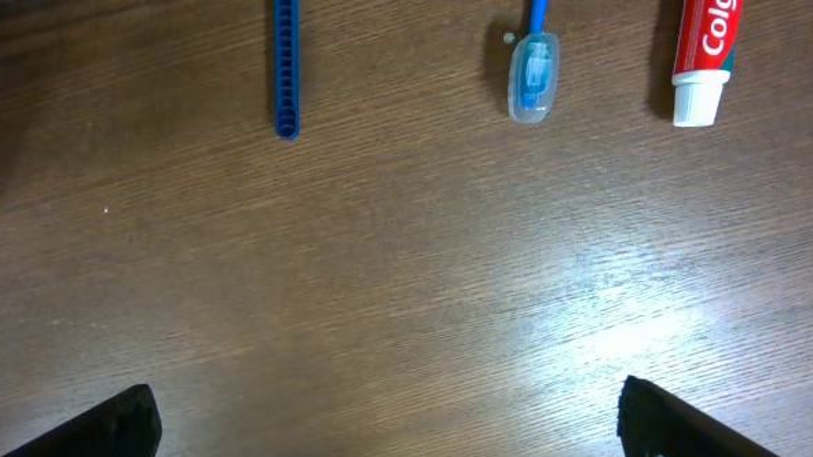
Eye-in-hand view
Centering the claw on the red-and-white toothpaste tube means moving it 15 cm to the right and 6 cm up.
